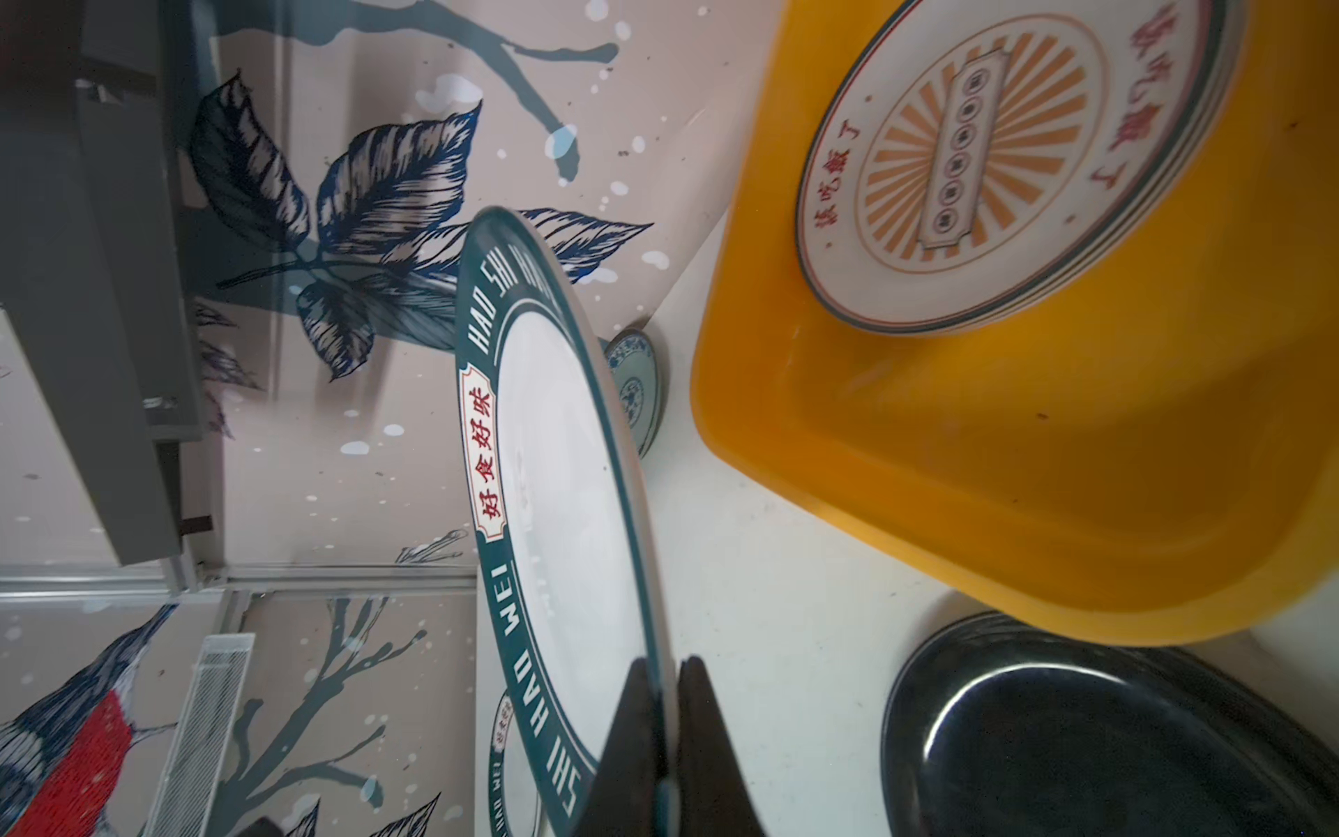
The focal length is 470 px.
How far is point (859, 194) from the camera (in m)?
0.27
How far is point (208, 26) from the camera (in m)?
0.28
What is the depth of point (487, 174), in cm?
38.4
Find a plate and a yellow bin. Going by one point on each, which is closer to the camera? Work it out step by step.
Plate: pixel (1015, 126), depth ~ 21.1 cm
Yellow bin: pixel (1081, 448), depth ~ 18.9 cm
Depths: 18.9 < 21.1
Closer: yellow bin
